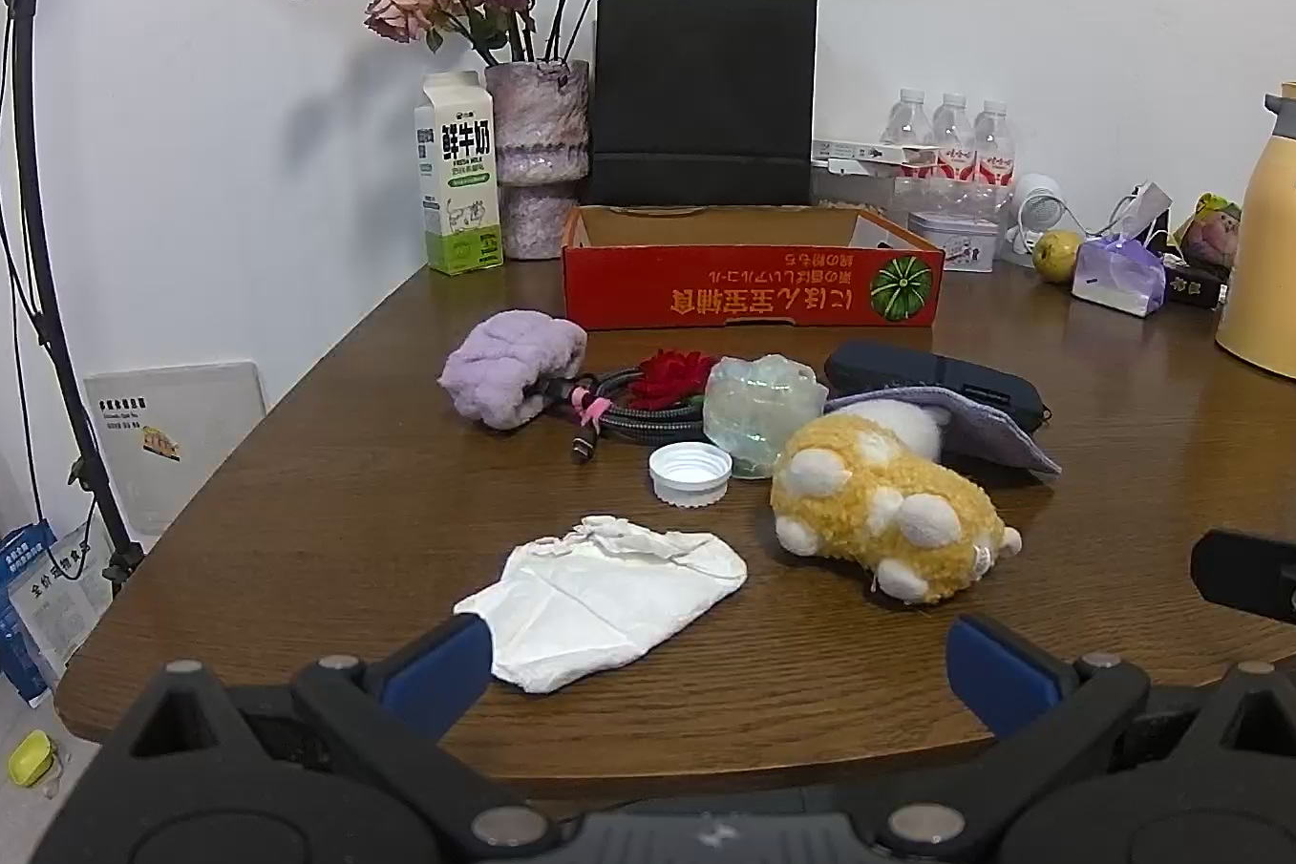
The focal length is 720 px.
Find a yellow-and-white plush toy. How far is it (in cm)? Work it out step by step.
Pixel: (888, 519)
Endpoints: (809, 423), (946, 599)
Size in the image = √((946 − 809)² + (599 − 423)²) = 223 px
Real size ≈ 9.4 cm
Distance from the camera = focal length × real size ÷ size in the image = 720 × 9.4 ÷ 223 = 30.3 cm
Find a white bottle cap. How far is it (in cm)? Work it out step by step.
Pixel: (690, 472)
Endpoints: (648, 474), (731, 474)
Size in the image = 731 − 648 = 83 px
Real size ≈ 4.0 cm
Distance from the camera = focal length × real size ÷ size in the image = 720 × 4.0 ÷ 83 = 34.7 cm
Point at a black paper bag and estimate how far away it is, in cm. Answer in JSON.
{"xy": [704, 93], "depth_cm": 75.7}
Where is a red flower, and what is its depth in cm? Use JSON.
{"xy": [649, 398], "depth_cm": 41.5}
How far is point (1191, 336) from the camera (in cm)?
68.6
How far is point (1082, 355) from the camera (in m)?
0.60
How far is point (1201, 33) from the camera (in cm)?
82.2
